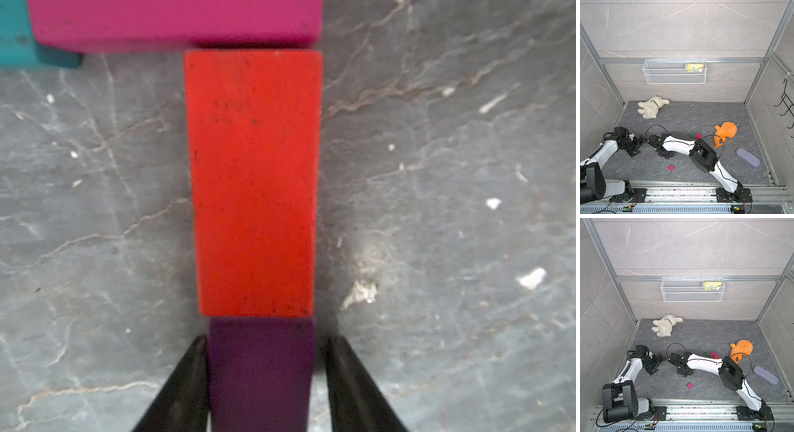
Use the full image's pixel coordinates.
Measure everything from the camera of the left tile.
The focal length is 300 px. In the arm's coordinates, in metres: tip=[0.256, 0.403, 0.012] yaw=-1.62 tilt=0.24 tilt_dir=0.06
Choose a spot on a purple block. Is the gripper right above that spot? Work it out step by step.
Purple block: at (260, 377)
Going straight down, the gripper lands at: (278, 349)
Error right in the image ~ -0.005 m
Error up in the image ~ 0.004 m
Image right, in the arm's axes = (cos(yaw), sin(yaw)) = (cos(-1.62), sin(-1.62)) = (-0.049, -0.999)
Image up, in the arm's axes = (-sin(yaw), cos(yaw)) = (0.999, -0.049)
Move = error right * image right + error up * image up = -0.005 * (-0.049, -0.999) + 0.004 * (0.999, -0.049) = (0.004, 0.005) m
Target = tip + move = (0.256, 0.403) + (0.004, 0.005) = (0.260, 0.408) m
Distance to move = sqrt(0.004**2 + 0.005**2) = 0.006 m
Lined up (within 0.02 m)? 0.006 < 0.02, so yes
